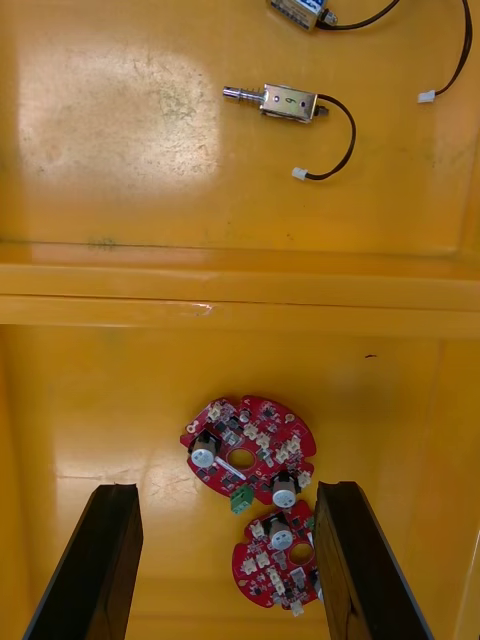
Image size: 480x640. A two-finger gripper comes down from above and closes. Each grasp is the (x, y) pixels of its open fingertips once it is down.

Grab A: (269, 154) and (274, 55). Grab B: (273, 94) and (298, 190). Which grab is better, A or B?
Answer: A

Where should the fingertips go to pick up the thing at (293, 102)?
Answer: [[260, 135], [275, 67]]

